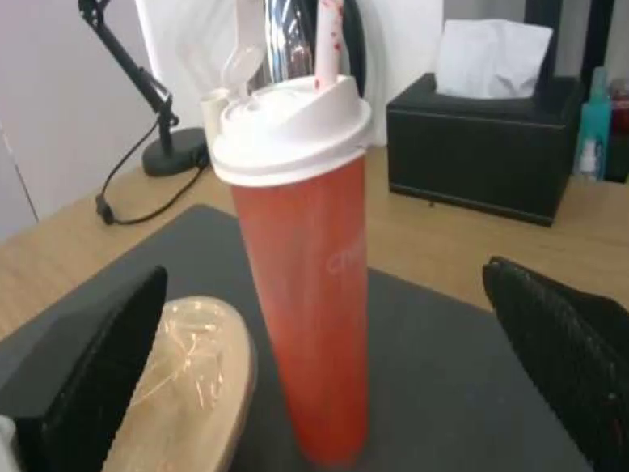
[request] Which of the cup at column 304, row 287 and the bowl at column 178, row 401 is at the greater distance from the camera?
A) the cup
B) the bowl
[reply] B)
[request] farther from camera: pixel column 535, row 76 than pixel column 34, row 401?
A) No
B) Yes
[reply] B)
[request] From the bowl at column 178, row 401, how far is the cup at column 304, row 287?
A) 0.07 m
B) 0.33 m
C) 0.15 m
D) 0.03 m
[reply] C)
[request] Length of the straight line joining pixel column 394, row 184 and pixel column 34, row 401?
A) 3.47 m
B) 0.97 m
C) 1.84 m
D) 0.51 m
[reply] D)
[request] Please report the distance between the lens and pixel column 255, row 193.
A) 0.19 m
B) 0.34 m
[reply] A)
[request] Distance of pixel column 1, row 316 from the lens?
A) 0.47 m
B) 0.74 m
[reply] A)
[request] Estimate depth: pixel column 186, row 251.
A) 1.12 m
B) 0.52 m
[reply] B)
